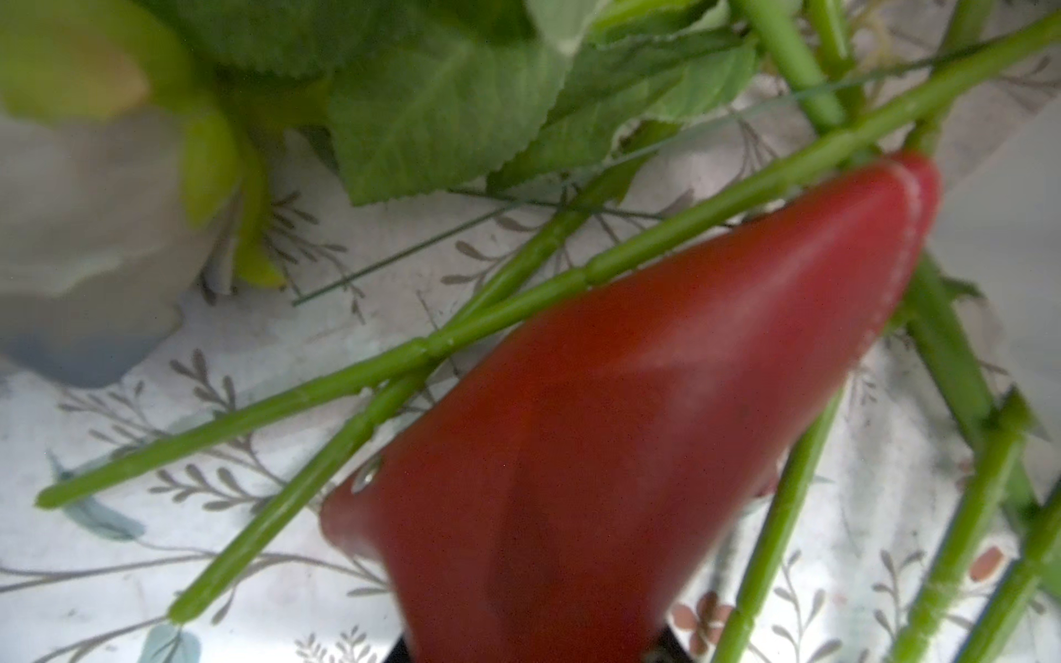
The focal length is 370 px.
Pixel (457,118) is 1.7 centimetres above the table.
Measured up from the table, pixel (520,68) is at 2.0 centimetres.
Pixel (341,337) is 0.0 centimetres above the table.
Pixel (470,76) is 1.9 centimetres above the table.
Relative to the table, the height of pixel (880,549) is 0.0 centimetres.
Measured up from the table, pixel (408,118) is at 1.7 centimetres.
